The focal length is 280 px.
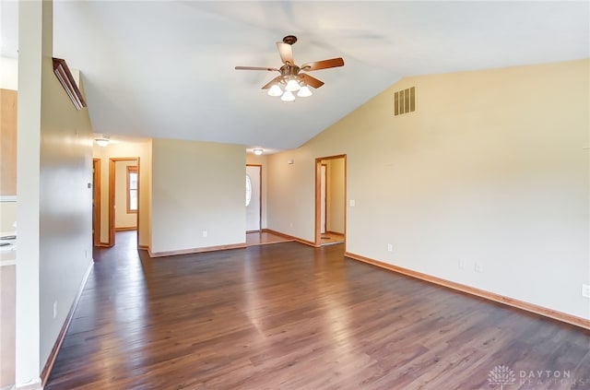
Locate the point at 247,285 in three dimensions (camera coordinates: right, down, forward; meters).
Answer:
(-0.67, 1.28, 3.93)

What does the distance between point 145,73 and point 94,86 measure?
0.78 metres

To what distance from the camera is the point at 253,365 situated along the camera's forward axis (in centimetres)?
215

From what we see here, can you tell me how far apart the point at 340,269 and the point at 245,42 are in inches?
143

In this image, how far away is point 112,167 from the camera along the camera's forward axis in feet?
21.2

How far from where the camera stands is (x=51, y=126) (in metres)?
2.19

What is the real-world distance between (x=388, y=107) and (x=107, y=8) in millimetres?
3994

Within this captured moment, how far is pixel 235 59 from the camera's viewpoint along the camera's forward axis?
341cm

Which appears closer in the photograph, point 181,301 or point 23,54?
point 23,54

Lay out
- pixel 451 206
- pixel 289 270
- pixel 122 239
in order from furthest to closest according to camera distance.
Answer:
pixel 122 239 → pixel 289 270 → pixel 451 206

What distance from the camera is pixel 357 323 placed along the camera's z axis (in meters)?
2.83

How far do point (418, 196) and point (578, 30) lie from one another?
2.49m

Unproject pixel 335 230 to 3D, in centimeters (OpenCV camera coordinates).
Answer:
(117, 102, 809)

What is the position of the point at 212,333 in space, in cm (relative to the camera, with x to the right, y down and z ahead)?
(-78, 131, 263)

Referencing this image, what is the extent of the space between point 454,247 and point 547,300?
1086mm

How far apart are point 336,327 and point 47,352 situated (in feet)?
7.72

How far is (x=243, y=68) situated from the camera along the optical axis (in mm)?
2764

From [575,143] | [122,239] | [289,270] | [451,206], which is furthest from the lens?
[122,239]

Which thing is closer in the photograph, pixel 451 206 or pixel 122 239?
pixel 451 206

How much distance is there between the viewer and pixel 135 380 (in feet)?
6.49

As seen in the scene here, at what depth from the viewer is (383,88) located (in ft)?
15.6

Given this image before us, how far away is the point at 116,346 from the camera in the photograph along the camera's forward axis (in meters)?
2.40

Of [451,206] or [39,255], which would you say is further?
[451,206]
